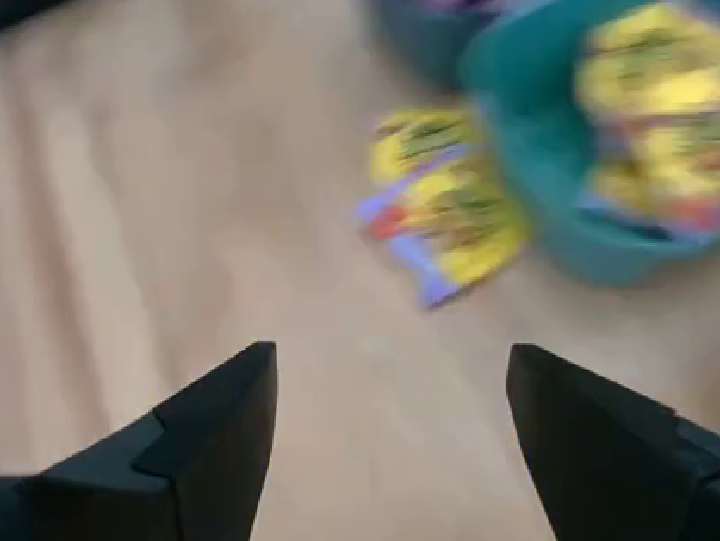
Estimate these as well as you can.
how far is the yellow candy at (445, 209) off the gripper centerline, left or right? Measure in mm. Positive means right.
50
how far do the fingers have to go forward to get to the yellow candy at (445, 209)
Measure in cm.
22.2
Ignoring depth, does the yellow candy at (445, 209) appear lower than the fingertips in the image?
no
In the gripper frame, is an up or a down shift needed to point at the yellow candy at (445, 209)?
down
